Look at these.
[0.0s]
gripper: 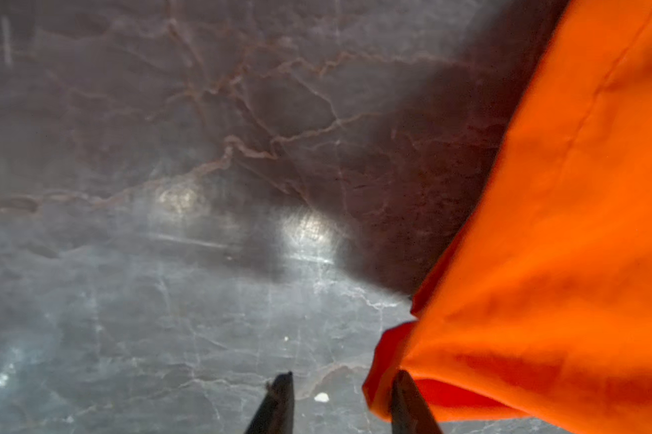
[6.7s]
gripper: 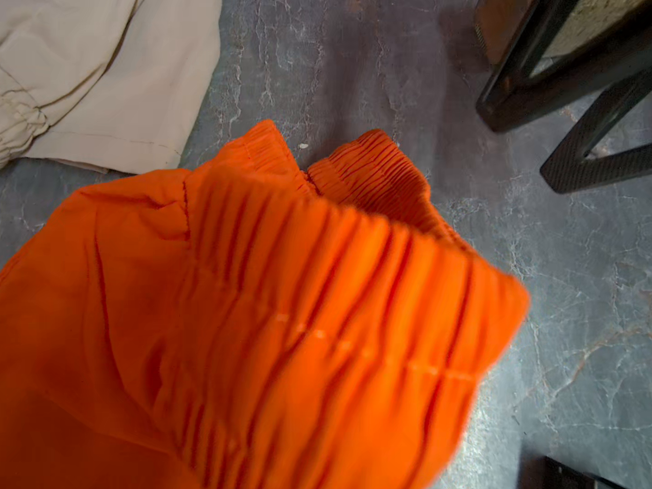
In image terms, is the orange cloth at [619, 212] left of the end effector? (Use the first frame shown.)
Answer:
no
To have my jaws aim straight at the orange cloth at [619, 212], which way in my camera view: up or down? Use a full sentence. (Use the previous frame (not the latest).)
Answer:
In my own camera frame, to point at the orange cloth at [619, 212] I have to go up.
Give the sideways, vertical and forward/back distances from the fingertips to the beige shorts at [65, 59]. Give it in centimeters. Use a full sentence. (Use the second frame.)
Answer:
Relative to the gripper's fingertips, the beige shorts at [65, 59] are positioned 16.0 cm to the left, 9.4 cm up and 17.3 cm forward.
